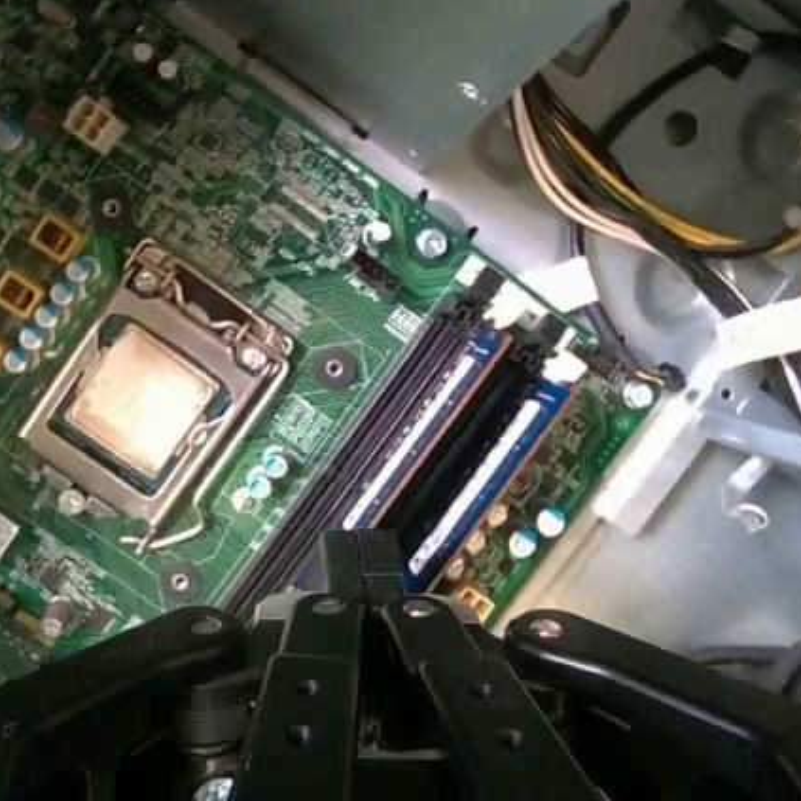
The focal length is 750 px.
Please estimate how far the processor socket at pixel [173, 375] lies from the green motherboard at pixel [63, 186]. Report lengths in inches. Just the number.
Answer:
2.3
Do you know how wide the processor socket at pixel [173, 375] is (inches)? Just the number.
Answer:
2.0
